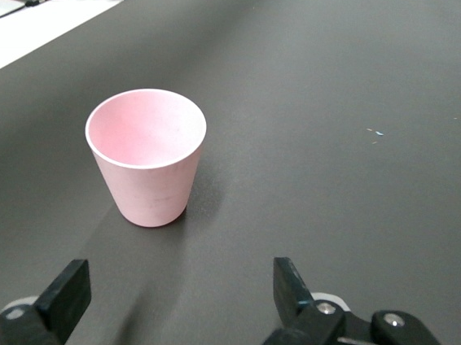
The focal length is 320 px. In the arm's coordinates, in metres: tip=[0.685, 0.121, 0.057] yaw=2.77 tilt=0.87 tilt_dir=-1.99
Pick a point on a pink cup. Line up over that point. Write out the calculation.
Pink cup: at (145, 133)
Going straight down, the gripper lands at: (183, 314)
Gap right in the picture ≈ -0.034 m
Gap up in the picture ≈ 0.114 m
Picture right, in the arm's axes = (cos(yaw), sin(yaw)) = (cos(2.77), sin(2.77)) = (-0.932, 0.363)
Picture up, in the arm's axes = (-sin(yaw), cos(yaw)) = (-0.363, -0.932)
Move = gap right · picture right + gap up · picture up = -0.034 · (-0.932, 0.363) + 0.114 · (-0.363, -0.932) = (-0.010, -0.119) m
Target = tip + move = (0.685, 0.121) + (-0.010, -0.119) = (0.675, 0.002) m
Length of the move = √((-0.010)² + (-0.119)²) = 0.119 m
Lined up already (within 0.02 m)? 0.119 ≥ 0.02, so no
